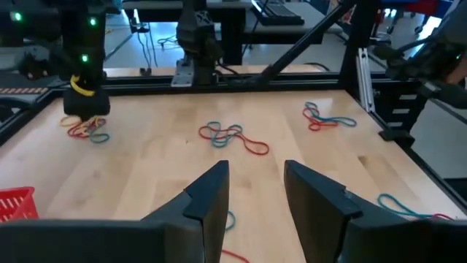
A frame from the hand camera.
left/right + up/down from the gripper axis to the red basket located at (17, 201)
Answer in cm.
Go 27.1 centimetres left and 11.5 centimetres down.
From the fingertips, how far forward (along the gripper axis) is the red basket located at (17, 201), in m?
0.138 metres in the pointing direction.
